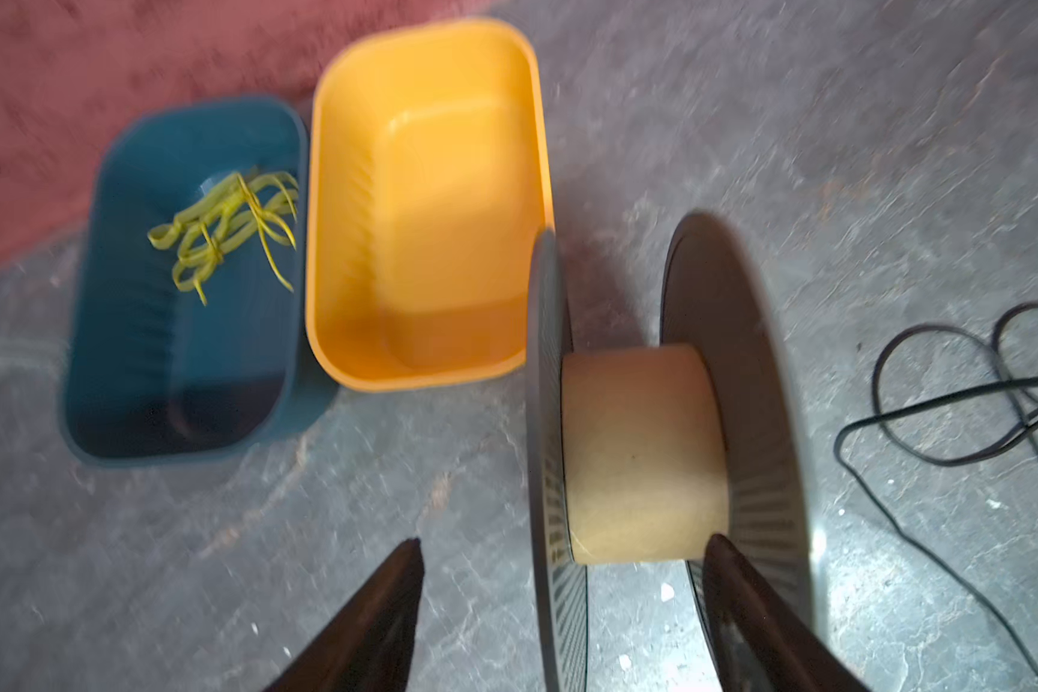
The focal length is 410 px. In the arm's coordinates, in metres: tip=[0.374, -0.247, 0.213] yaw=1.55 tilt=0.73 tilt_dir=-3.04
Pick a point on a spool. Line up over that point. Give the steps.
Spool: pixel (661, 430)
Where the gripper would land: (564, 548)
Error right in the image ≈ 0.032 m
Error up in the image ≈ 0.030 m
Image right, in the arm's axes = (cos(yaw), sin(yaw)) = (cos(1.55), sin(1.55)) = (0.021, 1.000)
Image up, in the arm's axes = (-sin(yaw), cos(yaw)) = (-1.000, 0.021)
Move = error right * image right + error up * image up = 0.032 * (0.021, 1.000) + 0.030 * (-1.000, 0.021) = (-0.029, 0.033) m
New position = tip + move = (0.374, -0.247) + (-0.029, 0.033) = (0.345, -0.214) m
Distance to move = sqrt((-0.029)^2 + 0.033^2) = 0.044 m
Lined up already (within 0.02 m)? 0.044 >= 0.02, so no
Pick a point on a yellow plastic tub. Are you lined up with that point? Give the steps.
Yellow plastic tub: pixel (429, 203)
Where the gripper would land: (564, 548)
Error right in the image ≈ -0.127 m
Error up in the image ≈ 0.207 m
Image right, in the arm's axes = (cos(yaw), sin(yaw)) = (cos(1.55), sin(1.55)) = (0.021, 1.000)
Image up, in the arm's axes = (-sin(yaw), cos(yaw)) = (-1.000, 0.021)
Move = error right * image right + error up * image up = -0.127 * (0.021, 1.000) + 0.207 * (-1.000, 0.021) = (-0.210, -0.123) m
New position = tip + move = (0.374, -0.247) + (-0.210, -0.123) = (0.164, -0.370) m
Distance to move = sqrt((-0.210)^2 + (-0.123)^2) = 0.243 m
Lined up (within 0.02 m)? 0.243 >= 0.02, so no
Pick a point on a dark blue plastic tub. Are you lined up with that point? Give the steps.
Dark blue plastic tub: pixel (189, 378)
Where the gripper would land: (564, 548)
Error right in the image ≈ -0.318 m
Error up in the image ≈ 0.073 m
Image right, in the arm's axes = (cos(yaw), sin(yaw)) = (cos(1.55), sin(1.55)) = (0.021, 1.000)
Image up, in the arm's axes = (-sin(yaw), cos(yaw)) = (-1.000, 0.021)
Move = error right * image right + error up * image up = -0.318 * (0.021, 1.000) + 0.073 * (-1.000, 0.021) = (-0.080, -0.316) m
New position = tip + move = (0.374, -0.247) + (-0.080, -0.316) = (0.294, -0.563) m
Distance to move = sqrt((-0.080)^2 + (-0.316)^2) = 0.326 m
Lined up (within 0.02 m)? 0.326 >= 0.02, so no
